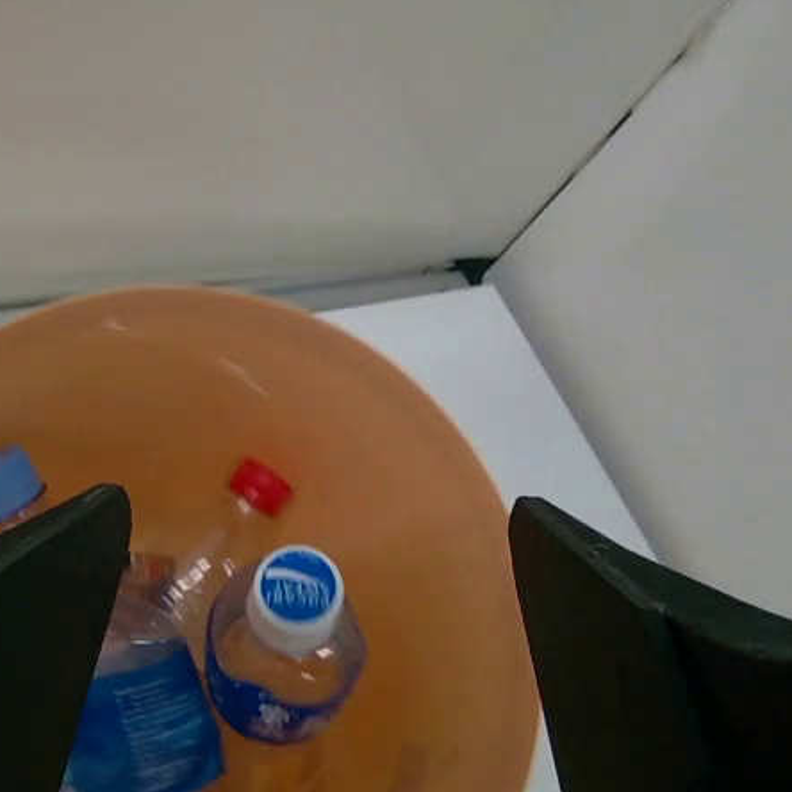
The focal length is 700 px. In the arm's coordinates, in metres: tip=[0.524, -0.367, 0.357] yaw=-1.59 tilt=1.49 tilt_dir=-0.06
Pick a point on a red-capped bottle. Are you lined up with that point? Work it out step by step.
Red-capped bottle: pixel (259, 486)
Going straight down, the gripper lands at: (137, 697)
Offset right in the picture ≈ 0.041 m
Offset up in the picture ≈ 0.105 m
Picture right, in the arm's axes = (cos(yaw), sin(yaw)) = (cos(-1.59), sin(-1.59)) = (-0.019, -1.000)
Picture up, in the arm's axes = (-sin(yaw), cos(yaw)) = (1.000, -0.019)
Move = offset right · picture right + offset up · picture up = 0.041 · (-0.019, -1.000) + 0.105 · (1.000, -0.019) = (0.104, -0.043) m
New position = tip + move = (0.524, -0.367) + (0.104, -0.043) = (0.628, -0.410) m
Distance to move = √(0.104² + (-0.043)²) = 0.113 m
Lined up (within 0.02 m)? 0.113 ≥ 0.02, so no
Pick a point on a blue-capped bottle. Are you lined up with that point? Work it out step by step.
Blue-capped bottle: pixel (282, 646)
Going straight down, the gripper lands at: (137, 697)
Offset right in the picture ≈ 0.047 m
Offset up in the picture ≈ 0.016 m
Picture right, in the arm's axes = (cos(yaw), sin(yaw)) = (cos(-1.59), sin(-1.59)) = (-0.019, -1.000)
Picture up, in the arm's axes = (-sin(yaw), cos(yaw)) = (1.000, -0.019)
Move = offset right · picture right + offset up · picture up = 0.047 · (-0.019, -1.000) + 0.016 · (1.000, -0.019) = (0.015, -0.047) m
New position = tip + move = (0.524, -0.367) + (0.015, -0.047) = (0.539, -0.414) m
Distance to move = √(0.015² + (-0.047)²) = 0.049 m
Lined up (within 0.02 m)? 0.049 ≥ 0.02, so no
